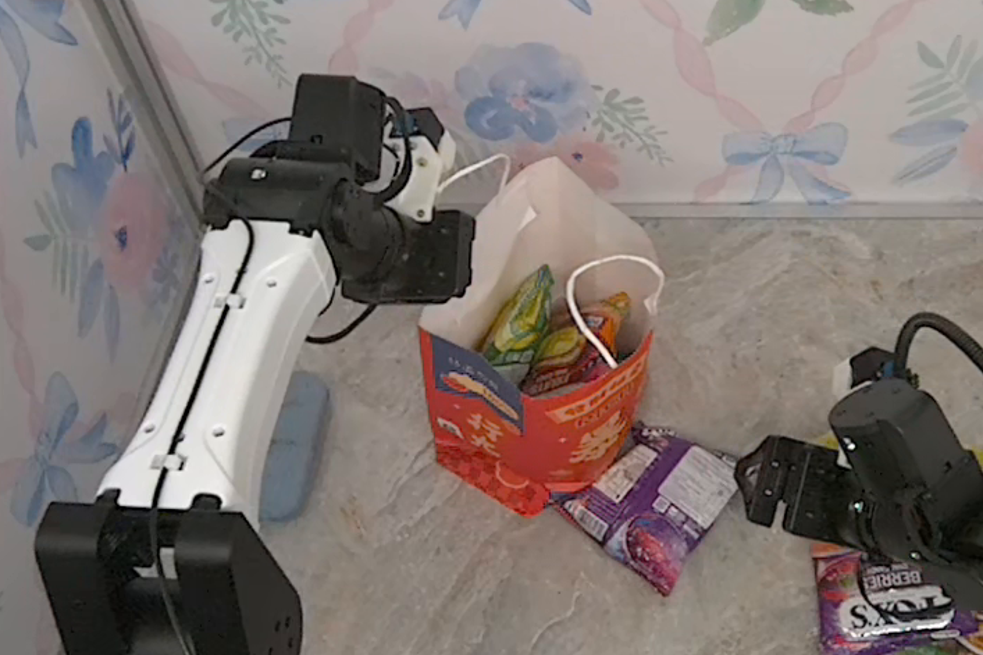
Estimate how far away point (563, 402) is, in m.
0.809
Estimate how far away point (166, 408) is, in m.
0.507
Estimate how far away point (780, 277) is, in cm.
117.6
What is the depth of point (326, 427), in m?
1.031
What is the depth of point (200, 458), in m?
0.492
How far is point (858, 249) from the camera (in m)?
1.205
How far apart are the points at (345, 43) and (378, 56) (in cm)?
3.6
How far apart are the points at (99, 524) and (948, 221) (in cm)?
99.2
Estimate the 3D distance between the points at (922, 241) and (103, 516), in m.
0.956
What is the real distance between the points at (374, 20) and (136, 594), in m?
0.714
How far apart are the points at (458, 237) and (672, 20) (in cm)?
43.7
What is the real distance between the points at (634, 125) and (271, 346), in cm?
70.7
